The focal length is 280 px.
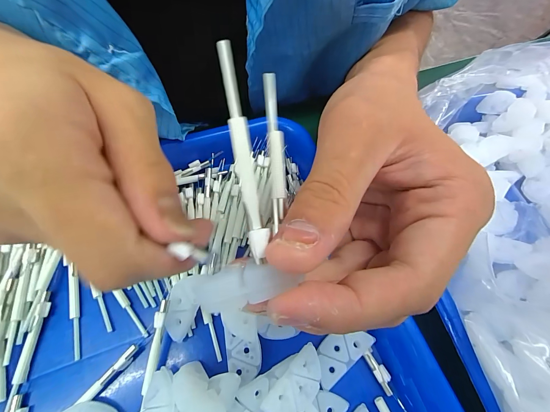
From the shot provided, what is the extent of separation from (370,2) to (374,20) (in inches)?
0.49

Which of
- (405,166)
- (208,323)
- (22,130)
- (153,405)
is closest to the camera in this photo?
(22,130)

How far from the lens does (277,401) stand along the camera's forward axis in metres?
0.140

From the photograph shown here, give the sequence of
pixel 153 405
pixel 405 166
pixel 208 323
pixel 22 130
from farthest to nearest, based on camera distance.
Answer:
1. pixel 208 323
2. pixel 153 405
3. pixel 405 166
4. pixel 22 130

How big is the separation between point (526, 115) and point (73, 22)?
0.327 m

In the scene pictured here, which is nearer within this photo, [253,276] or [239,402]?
[253,276]

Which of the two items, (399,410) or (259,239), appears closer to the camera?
(259,239)

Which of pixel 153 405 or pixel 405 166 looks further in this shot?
pixel 153 405

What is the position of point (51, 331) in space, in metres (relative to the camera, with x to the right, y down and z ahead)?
(-0.132, 0.074, 0.163)

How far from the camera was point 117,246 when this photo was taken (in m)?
0.085

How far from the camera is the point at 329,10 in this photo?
0.170 meters

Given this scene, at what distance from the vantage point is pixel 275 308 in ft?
0.245

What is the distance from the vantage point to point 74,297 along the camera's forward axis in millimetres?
168

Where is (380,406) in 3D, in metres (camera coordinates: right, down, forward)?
(0.059, 0.113, 0.155)

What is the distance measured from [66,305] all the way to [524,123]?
371mm

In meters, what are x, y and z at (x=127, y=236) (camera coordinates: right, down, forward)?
(-0.046, 0.010, 0.087)

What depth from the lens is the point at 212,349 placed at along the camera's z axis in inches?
6.45

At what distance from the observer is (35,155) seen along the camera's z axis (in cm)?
7.8

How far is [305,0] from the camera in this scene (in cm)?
16.7

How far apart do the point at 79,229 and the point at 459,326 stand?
18.6cm

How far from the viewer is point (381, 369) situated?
0.162 m

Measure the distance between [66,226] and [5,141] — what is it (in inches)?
1.11

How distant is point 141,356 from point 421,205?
0.564 feet
